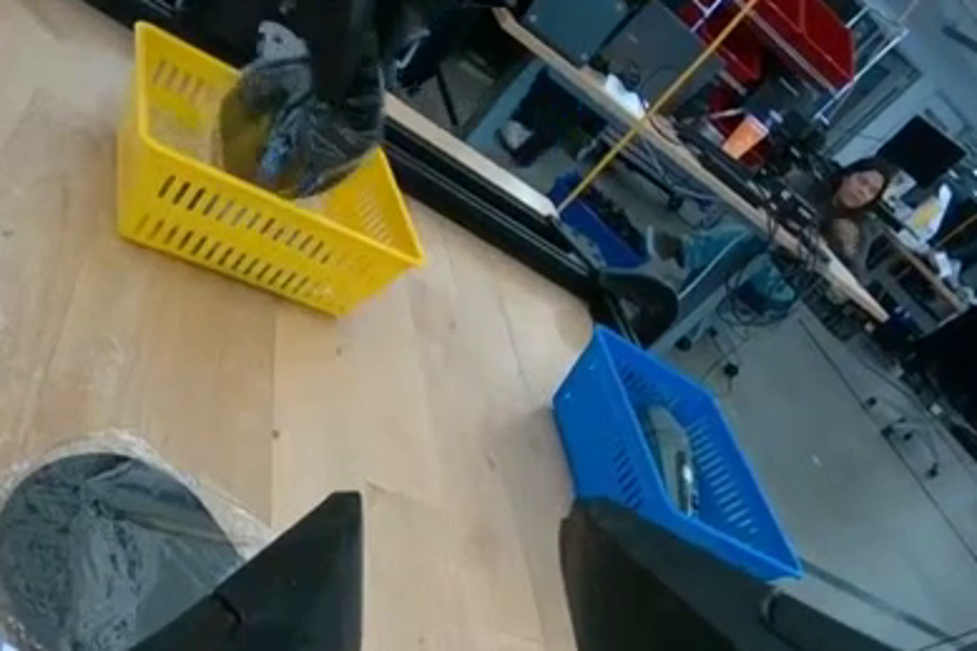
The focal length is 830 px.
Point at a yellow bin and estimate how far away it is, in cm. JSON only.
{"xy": [317, 250], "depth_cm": 39.0}
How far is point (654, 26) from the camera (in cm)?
201.4
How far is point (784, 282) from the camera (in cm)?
279.8
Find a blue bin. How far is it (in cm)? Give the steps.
Pixel: (619, 466)
Opposite edges: (559, 393), (778, 521)
Span in the image = √((778 − 559)² + (521 − 393)²) = 254 px
True span ≈ 14.3 cm
Depth = focal length × true span ÷ span in the image = 830 × 14.3 ÷ 254 = 46.7 cm
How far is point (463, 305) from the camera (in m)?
0.54
